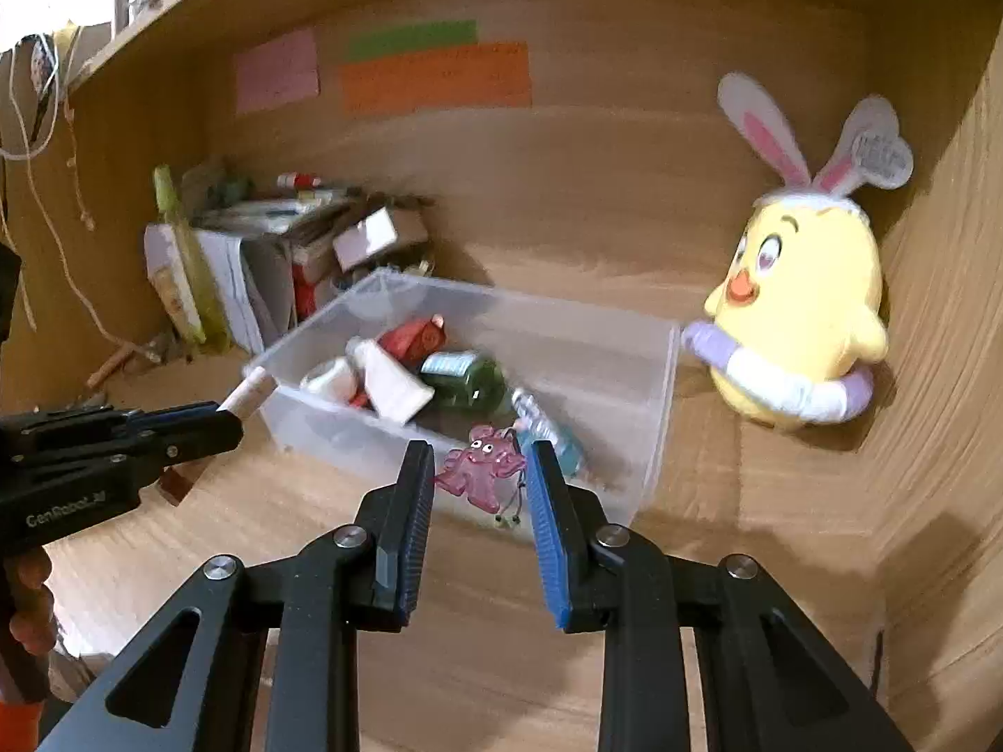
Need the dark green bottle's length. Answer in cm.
My estimate is 6.1 centimeters.

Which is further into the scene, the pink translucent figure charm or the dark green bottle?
I'd go with the dark green bottle.

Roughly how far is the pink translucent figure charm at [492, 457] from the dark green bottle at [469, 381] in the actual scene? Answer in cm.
~15.5 centimeters

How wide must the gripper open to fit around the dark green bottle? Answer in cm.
It measures about 4.0 centimeters.

